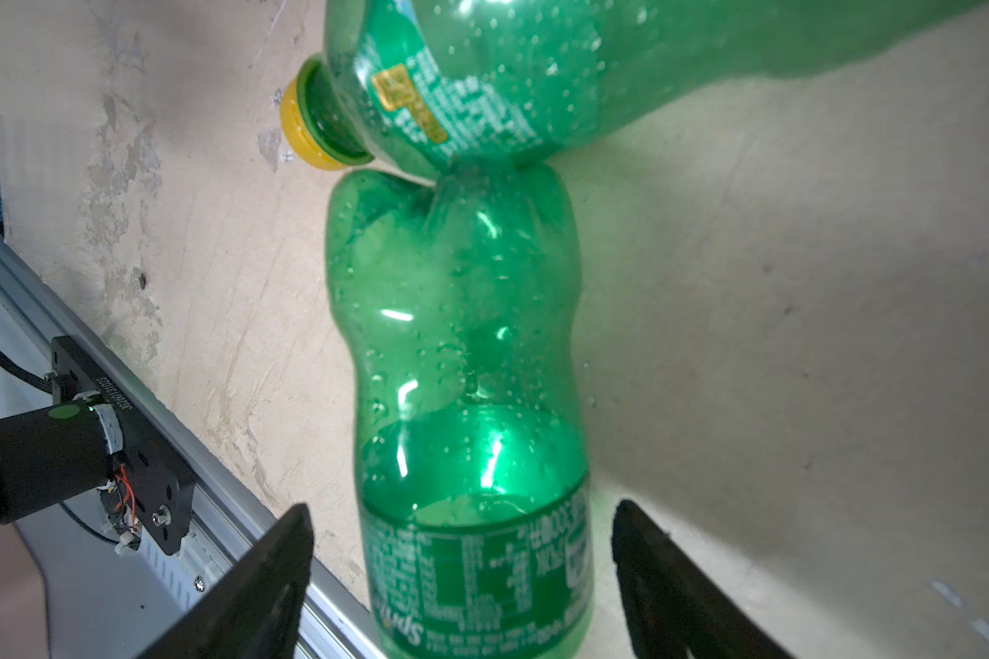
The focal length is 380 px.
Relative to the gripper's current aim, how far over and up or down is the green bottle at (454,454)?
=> Left 0mm / up 31mm
